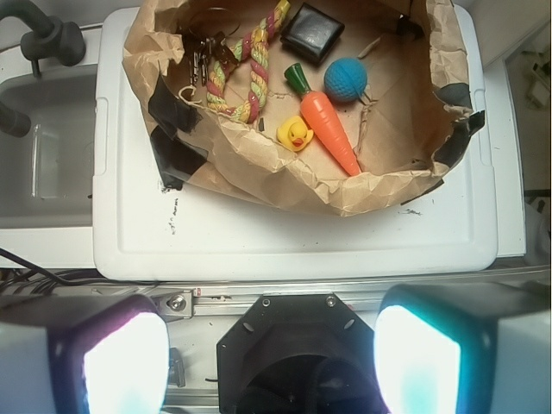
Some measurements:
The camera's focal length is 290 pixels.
**Question:** What's the camera depth reading for the carrot toy? Answer in centimetres. If something is missing from the image, reply "missing".
**Answer:** 26.7 cm

**Question:** Say the depth of the yellow duck. Answer in centimetres. If something is missing from the image, reply "missing".
**Answer:** 26.1 cm

**Question:** How far back from the lens is point (33,116)? Answer in centimetres.
**Answer:** 29.9 cm

